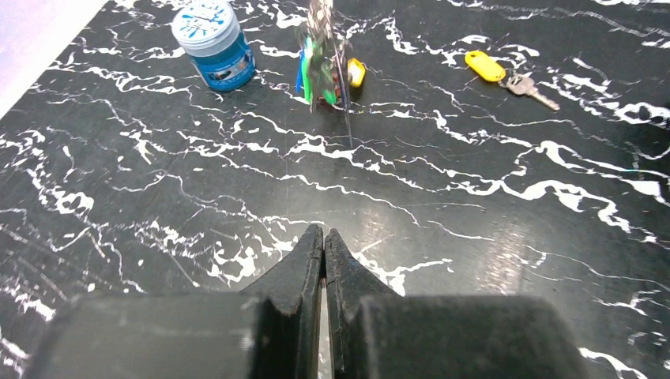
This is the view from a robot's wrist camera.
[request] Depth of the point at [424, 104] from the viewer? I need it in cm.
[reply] 34.3cm
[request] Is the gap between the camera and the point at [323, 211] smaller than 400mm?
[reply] yes
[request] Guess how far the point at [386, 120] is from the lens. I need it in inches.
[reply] 13.4in
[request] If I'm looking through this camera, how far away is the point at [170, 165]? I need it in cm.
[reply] 35.3cm
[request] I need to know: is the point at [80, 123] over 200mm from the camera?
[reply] yes
